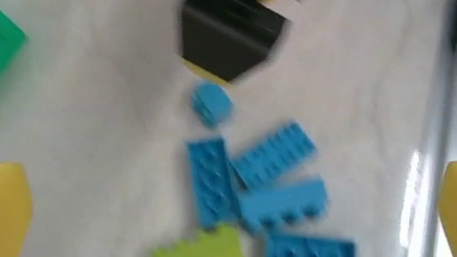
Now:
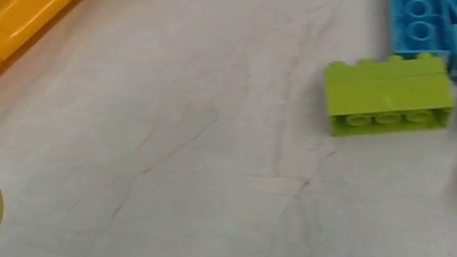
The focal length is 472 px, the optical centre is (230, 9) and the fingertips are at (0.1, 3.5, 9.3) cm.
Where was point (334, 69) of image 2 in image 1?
out of view
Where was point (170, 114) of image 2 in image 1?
out of view
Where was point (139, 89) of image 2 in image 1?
out of view
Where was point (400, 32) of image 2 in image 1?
[201, 202]
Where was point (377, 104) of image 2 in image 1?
out of view
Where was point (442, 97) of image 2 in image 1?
out of view
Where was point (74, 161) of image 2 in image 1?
out of view
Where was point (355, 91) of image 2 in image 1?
out of view
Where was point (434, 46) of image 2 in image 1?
[227, 209]
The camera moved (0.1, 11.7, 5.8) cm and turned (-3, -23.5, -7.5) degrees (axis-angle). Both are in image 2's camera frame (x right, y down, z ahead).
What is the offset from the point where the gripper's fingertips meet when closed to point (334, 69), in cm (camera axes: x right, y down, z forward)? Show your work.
In image 1: out of view, so can't triangulate
Depth ≈ 26.2 cm
Right of the camera = (x - centre x) · depth / focal length = (334 - 230) · 26.2 / 472 = 5.8 cm
Down from the camera = (y - centre y) · depth / focal length = (69 - 9) · 26.2 / 472 = 3.3 cm
Offset = (right, down, depth) - fingertips = (5.8, 3.3, 26.2) - (0.1, 3.5, 9.3) = (5.7, -0.2, 16.9) cm
Between the fingers? no
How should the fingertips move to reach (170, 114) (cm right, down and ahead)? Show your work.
In image 1: out of view, so can't triangulate
Depth ≈ 30.5 cm
Right of the camera = (x - centre x) · depth / focal length = (170 - 230) · 30.5 / 472 = -3.9 cm
Down from the camera = (y - centre y) · depth / focal length = (114 - 9) · 30.5 / 472 = 6.8 cm
Offset = (right, down, depth) - fingertips = (-3.9, 6.8, 30.5) - (0.1, 3.5, 9.3) = (-4.0, 3.3, 21.2) cm
Between the fingers? no
